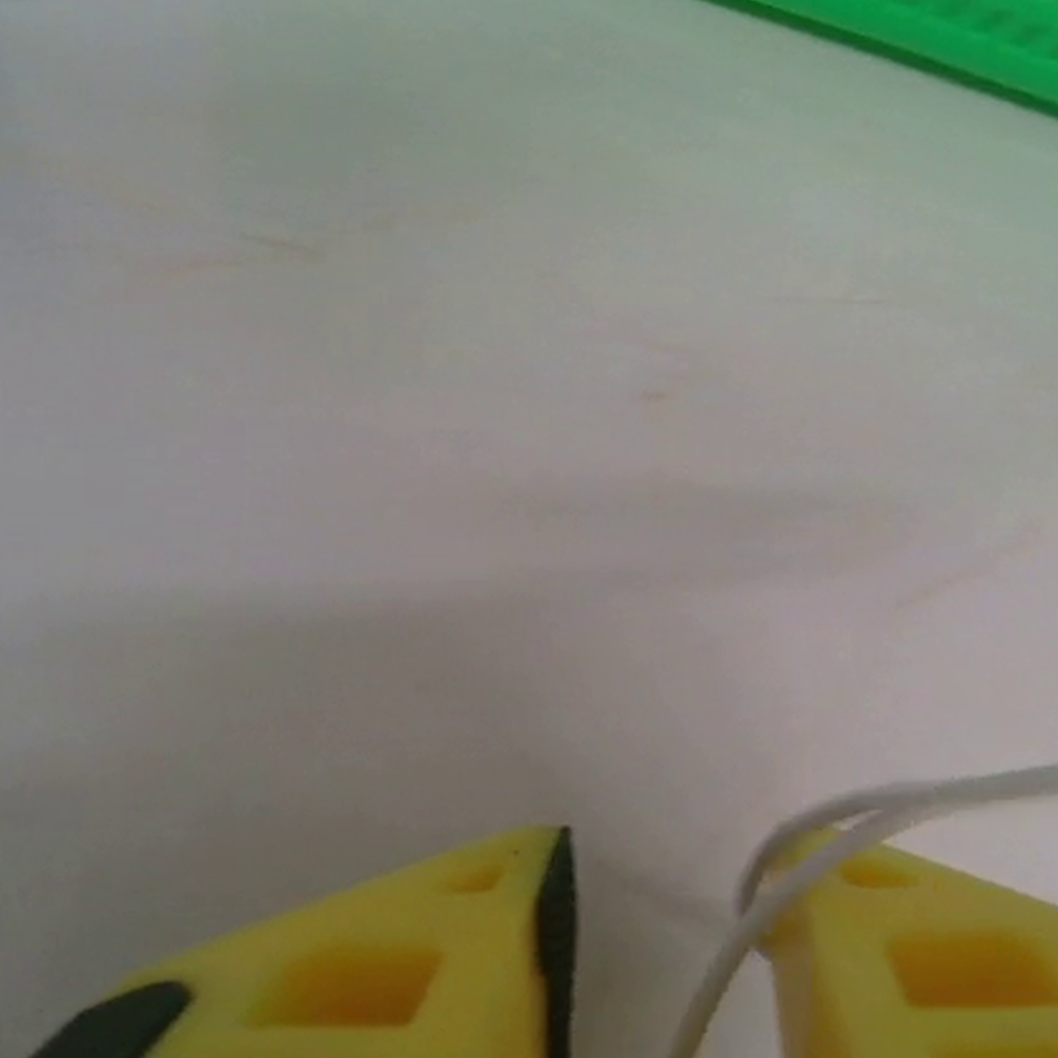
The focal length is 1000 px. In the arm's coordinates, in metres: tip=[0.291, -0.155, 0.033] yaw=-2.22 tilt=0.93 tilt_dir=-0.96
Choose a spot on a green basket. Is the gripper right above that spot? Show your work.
Green basket: pixel (1028, 3)
Spot straight below the gripper: (600, 886)
Offset right in the picture ~ 0.056 m
Offset up in the picture ~ 0.126 m
Picture right, in the arm's axes = (cos(yaw), sin(yaw)) = (cos(-2.22), sin(-2.22)) = (-0.605, -0.797)
Picture up, in the arm's axes = (-sin(yaw), cos(yaw)) = (0.797, -0.605)
Move = offset right * picture right + offset up * picture up = 0.056 * (-0.605, -0.797) + 0.126 * (0.797, -0.605) = (0.067, -0.121) m
New position = tip + move = (0.291, -0.155) + (0.067, -0.121) = (0.358, -0.276) m
Distance to move = sqrt(0.067**2 + (-0.121)**2) = 0.138 m
Lined up (within 0.02 m)? 0.138 >= 0.02, so no
